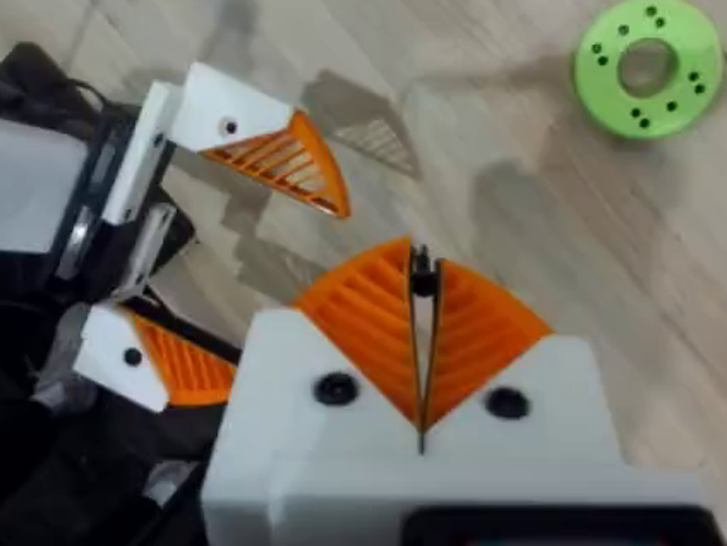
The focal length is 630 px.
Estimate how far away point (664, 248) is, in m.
0.440
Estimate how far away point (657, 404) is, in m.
0.468
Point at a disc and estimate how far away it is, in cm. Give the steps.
Pixel: (645, 23)
Edge pixels: (575, 67), (722, 67)
Apparent size = 722 − 575 = 147 px
True size ≈ 8.9 cm
Depth = focal length × true size / apparent size = 630 × 8.9 / 147 = 38.1 cm
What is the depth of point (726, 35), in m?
0.402
